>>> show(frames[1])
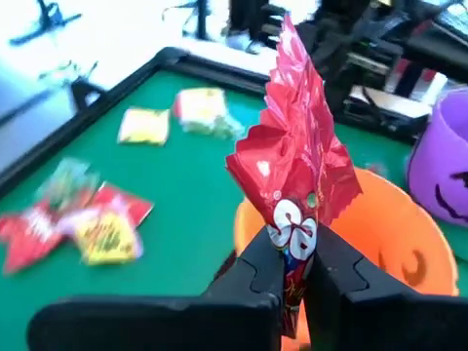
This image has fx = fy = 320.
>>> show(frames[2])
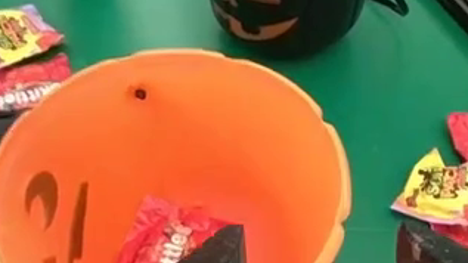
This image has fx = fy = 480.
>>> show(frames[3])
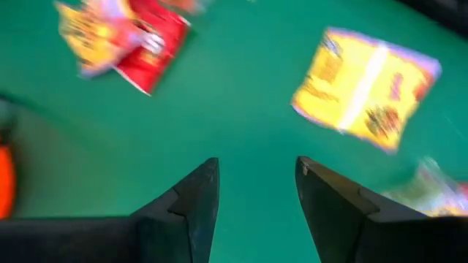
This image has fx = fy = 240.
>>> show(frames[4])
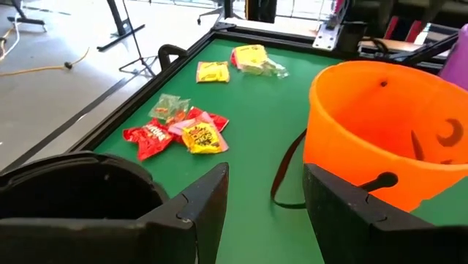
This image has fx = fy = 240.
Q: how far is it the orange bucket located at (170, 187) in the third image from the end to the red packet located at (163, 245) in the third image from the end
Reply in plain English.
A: It's about 0.043m.
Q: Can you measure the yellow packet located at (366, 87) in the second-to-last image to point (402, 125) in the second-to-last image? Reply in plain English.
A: I'd say 0.039m.
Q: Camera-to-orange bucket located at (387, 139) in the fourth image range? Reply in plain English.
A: About 0.352m.
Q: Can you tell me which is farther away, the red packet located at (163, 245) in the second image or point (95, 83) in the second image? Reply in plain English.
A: The red packet located at (163, 245) in the second image is the farther one.
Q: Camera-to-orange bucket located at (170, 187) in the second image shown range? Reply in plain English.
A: 0.354m from the camera.
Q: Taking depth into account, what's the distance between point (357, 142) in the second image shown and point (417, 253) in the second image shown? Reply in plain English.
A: Roughly 0.332m.
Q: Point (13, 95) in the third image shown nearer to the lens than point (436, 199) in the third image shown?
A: No
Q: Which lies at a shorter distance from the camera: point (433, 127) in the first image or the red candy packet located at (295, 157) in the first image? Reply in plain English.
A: Going with the red candy packet located at (295, 157) in the first image.
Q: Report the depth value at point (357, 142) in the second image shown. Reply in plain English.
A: It's about 0.411m away.
